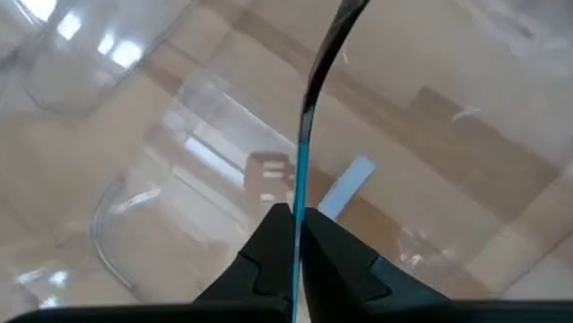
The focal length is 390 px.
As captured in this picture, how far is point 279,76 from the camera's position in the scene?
17.0 centimetres

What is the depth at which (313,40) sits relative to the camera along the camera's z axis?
16.6 centimetres

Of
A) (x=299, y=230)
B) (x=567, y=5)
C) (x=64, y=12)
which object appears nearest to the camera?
(x=299, y=230)

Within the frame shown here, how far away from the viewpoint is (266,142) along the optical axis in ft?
0.572

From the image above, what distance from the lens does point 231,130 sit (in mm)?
176

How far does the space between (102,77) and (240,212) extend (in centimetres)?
9.3

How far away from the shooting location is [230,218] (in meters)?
0.181

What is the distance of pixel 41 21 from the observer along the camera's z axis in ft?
0.608

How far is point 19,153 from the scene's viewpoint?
19.6 cm

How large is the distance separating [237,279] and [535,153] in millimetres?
143

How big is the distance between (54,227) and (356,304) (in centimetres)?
18.8

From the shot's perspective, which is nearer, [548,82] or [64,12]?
[548,82]

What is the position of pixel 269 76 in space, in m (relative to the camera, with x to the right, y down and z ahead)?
(-0.008, -0.037, 0.171)

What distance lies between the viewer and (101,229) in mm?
192

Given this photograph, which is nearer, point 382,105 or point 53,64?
point 382,105

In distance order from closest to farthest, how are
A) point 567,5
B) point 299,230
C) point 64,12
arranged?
point 299,230 → point 567,5 → point 64,12

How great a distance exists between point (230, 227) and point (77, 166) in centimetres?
8.4

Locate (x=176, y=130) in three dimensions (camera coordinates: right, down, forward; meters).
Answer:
(-0.052, -0.014, 0.180)

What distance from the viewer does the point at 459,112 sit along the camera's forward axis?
0.161 metres

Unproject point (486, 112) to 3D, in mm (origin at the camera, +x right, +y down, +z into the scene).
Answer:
(80, -20, 159)

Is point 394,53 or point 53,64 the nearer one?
point 394,53

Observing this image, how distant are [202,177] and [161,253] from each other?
0.144 ft

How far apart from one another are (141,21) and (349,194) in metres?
0.124
